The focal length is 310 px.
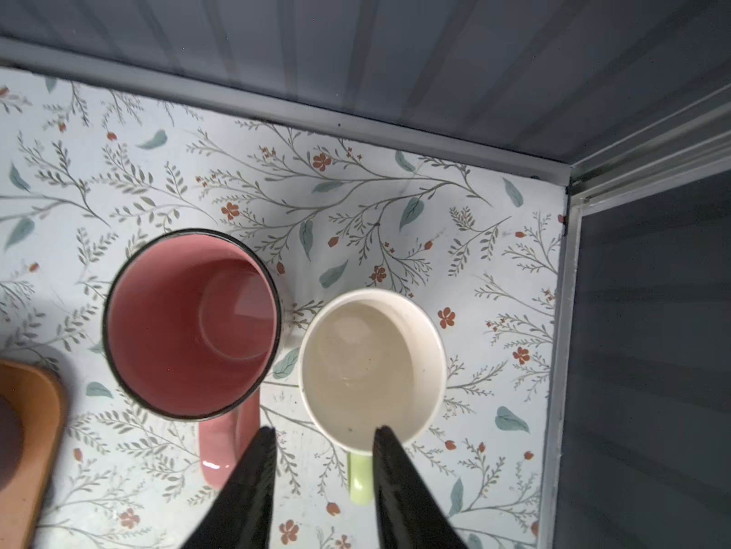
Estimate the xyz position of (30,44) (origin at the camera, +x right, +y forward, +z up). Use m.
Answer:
(-0.325, 0.254, 0.210)

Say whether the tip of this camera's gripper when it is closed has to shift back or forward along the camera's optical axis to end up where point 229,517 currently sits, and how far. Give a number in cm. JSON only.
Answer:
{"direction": "back", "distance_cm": 3.0}

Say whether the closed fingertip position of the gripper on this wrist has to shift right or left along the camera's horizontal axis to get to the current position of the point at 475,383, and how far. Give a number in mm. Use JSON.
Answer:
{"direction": "right", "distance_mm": 107}

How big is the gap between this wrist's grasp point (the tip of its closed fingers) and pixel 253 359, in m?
0.170

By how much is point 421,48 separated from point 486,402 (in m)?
0.272

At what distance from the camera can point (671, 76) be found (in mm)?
228

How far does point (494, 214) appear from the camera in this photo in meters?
0.302

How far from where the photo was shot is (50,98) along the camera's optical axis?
23.8cm

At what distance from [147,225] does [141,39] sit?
6.07 inches

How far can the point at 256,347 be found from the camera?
24.9 centimetres

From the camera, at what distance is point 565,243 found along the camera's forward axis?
34.8cm

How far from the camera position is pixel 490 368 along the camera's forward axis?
0.948 ft

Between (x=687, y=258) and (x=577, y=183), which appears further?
(x=577, y=183)

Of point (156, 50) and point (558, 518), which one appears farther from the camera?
point (558, 518)

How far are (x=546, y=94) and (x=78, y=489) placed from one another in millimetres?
471

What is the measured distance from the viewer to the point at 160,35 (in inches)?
9.32

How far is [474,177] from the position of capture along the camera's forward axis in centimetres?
30.1

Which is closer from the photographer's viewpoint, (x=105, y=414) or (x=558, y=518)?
(x=105, y=414)

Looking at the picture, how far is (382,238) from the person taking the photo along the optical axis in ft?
0.923

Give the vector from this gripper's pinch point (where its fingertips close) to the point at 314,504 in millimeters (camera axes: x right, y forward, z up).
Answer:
(-30, 159, -129)

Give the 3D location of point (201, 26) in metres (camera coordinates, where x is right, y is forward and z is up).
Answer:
(-0.130, 0.225, 0.184)

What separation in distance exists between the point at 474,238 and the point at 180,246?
0.803 feet

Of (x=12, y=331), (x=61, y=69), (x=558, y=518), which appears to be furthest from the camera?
(x=558, y=518)

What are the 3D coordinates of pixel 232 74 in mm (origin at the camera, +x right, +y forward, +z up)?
(-125, 272, 177)

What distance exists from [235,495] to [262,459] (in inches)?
0.54

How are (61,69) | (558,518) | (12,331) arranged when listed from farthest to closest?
(558,518) > (61,69) > (12,331)

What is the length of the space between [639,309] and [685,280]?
37mm
